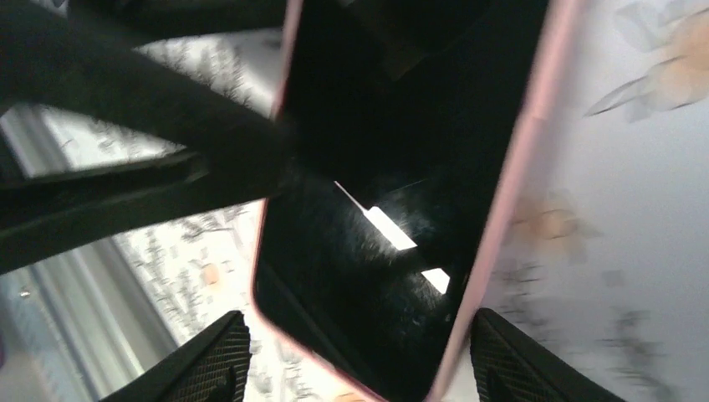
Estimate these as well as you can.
Q: Is it the surface at (x=99, y=131) or the surface at (x=460, y=65) that's closer to the camera?
A: the surface at (x=460, y=65)
